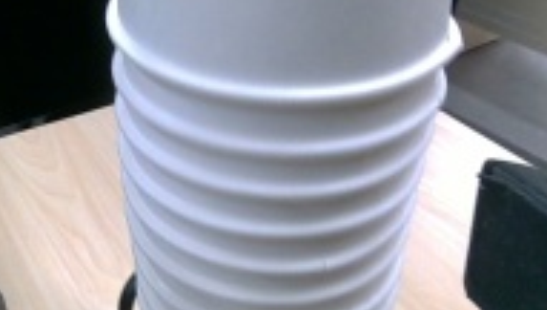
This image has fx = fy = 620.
What's the depth to pixel [456, 12]? 176.2 centimeters
Find the cups and give the pixel. [282, 165]
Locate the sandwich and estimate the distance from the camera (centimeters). sandwich not visible
